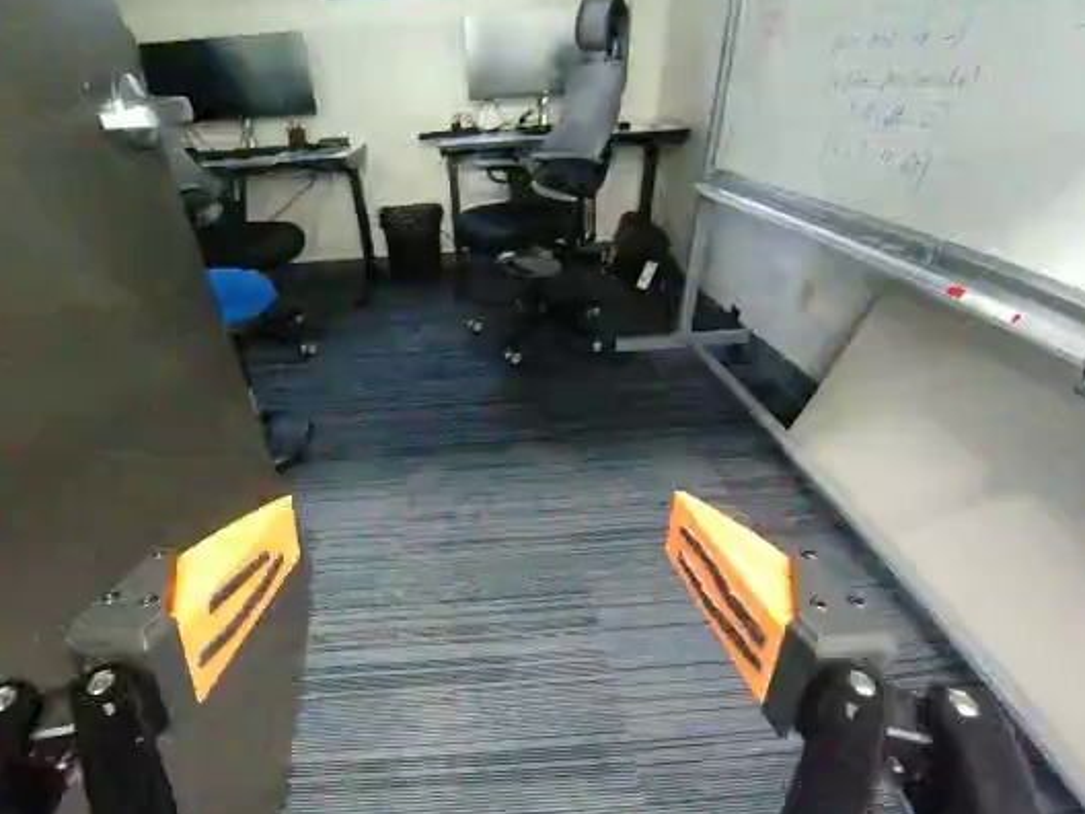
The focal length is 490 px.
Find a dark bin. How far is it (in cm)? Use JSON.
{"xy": [412, 225], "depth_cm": 279.8}
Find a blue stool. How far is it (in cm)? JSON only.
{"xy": [243, 294], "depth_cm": 129.2}
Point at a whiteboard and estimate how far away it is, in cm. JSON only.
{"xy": [919, 85], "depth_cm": 86.6}
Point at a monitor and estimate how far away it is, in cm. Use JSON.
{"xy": [239, 75], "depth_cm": 242.3}
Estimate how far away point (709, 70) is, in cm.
217.4
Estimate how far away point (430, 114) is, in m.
2.710
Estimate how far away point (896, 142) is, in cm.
92.8
